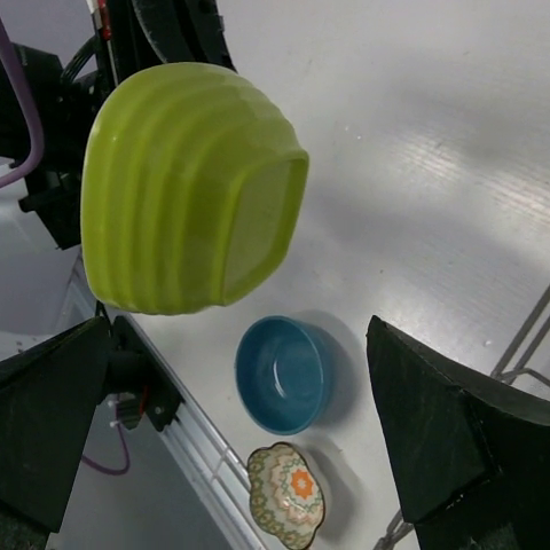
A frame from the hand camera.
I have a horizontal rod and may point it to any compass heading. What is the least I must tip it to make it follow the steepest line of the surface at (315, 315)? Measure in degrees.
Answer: 0
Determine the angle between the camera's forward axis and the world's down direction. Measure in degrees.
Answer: 41
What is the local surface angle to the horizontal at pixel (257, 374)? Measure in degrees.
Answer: 57
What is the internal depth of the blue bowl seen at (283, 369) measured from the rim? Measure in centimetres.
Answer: 3.5
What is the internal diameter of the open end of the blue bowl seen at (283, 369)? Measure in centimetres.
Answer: 10.8
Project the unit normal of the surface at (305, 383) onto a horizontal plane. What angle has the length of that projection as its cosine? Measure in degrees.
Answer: 86
